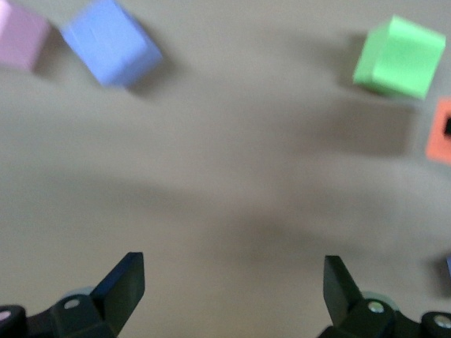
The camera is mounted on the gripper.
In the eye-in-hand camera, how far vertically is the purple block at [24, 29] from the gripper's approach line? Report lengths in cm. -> 17.8 centimeters up
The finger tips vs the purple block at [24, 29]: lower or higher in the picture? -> lower
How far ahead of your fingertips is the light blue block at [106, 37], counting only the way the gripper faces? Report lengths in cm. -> 13.7 centimeters
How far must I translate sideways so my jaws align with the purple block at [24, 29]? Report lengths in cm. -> 22.6 centimeters to the left
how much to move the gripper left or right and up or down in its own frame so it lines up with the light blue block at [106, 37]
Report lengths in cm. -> 12.9 centimeters to the left / 16.2 centimeters up
